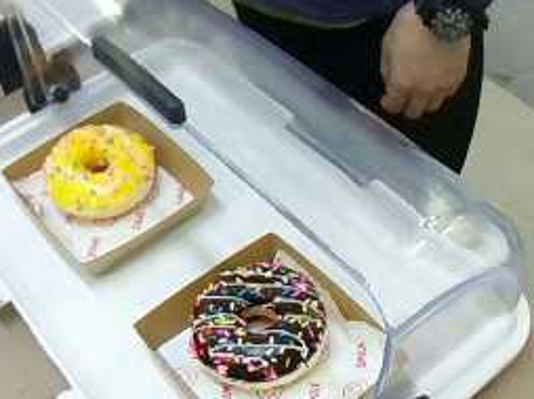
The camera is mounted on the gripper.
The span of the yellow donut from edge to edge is 9.2 centimeters.
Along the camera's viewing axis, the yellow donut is 64.2 centimeters out.
